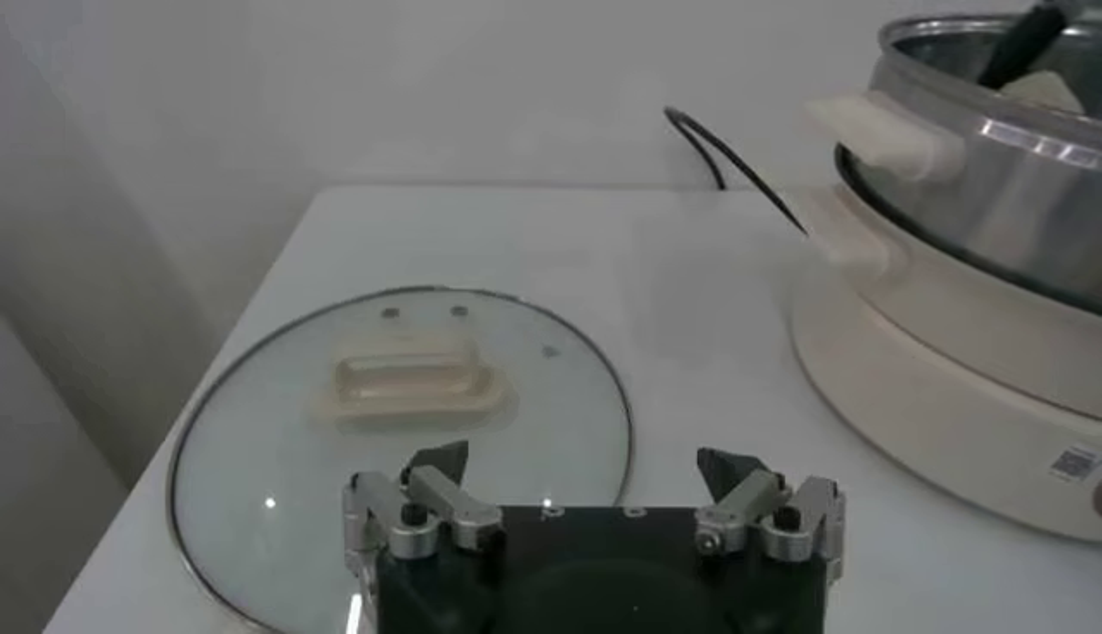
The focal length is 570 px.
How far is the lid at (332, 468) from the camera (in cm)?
34.9
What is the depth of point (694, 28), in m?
0.548
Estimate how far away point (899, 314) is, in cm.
32.7
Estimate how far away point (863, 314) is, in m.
0.351
